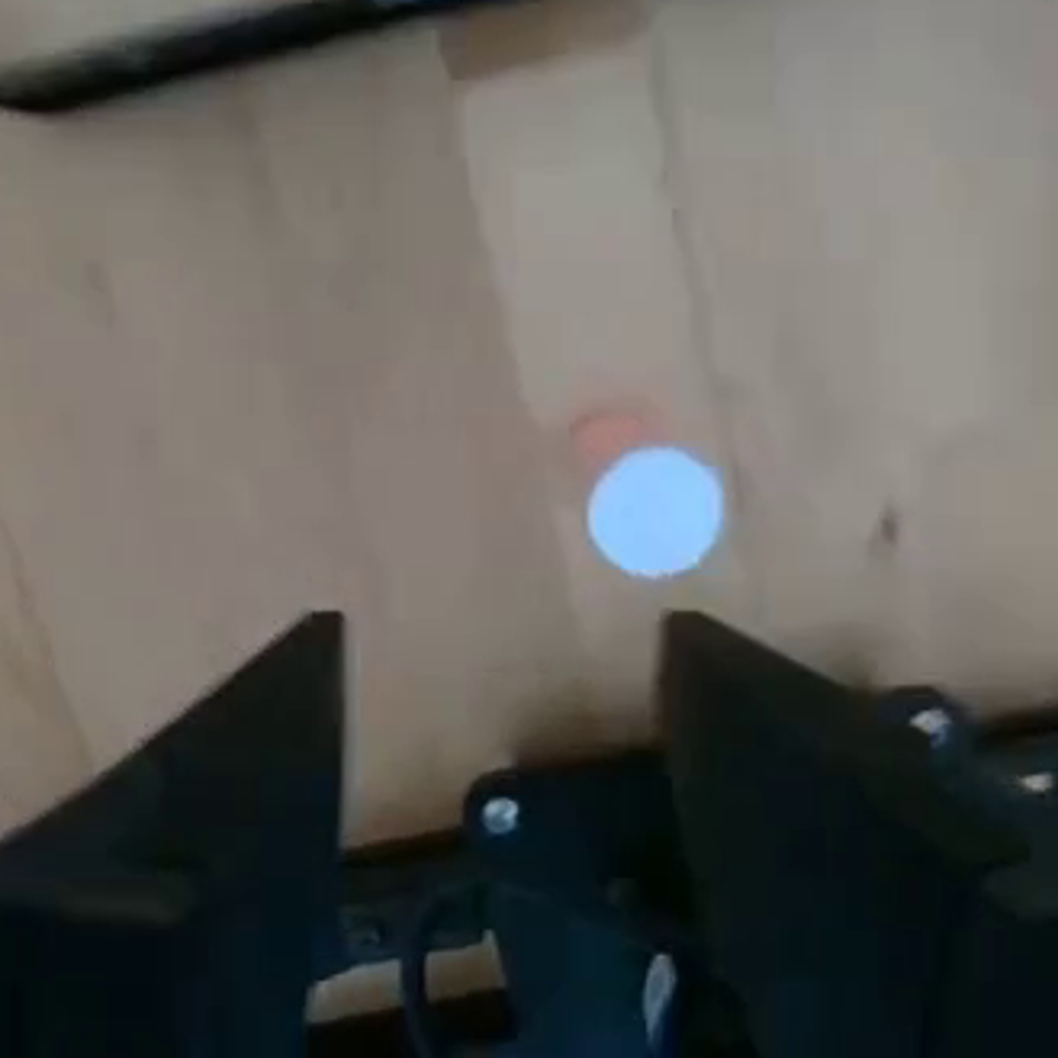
Please work out how wide the white cap located at x=654, y=509 is. I need it in m.
=> 0.027m
What is the distance between the camera and the white cap located at x=654, y=509? I need it in m.
=> 0.208m
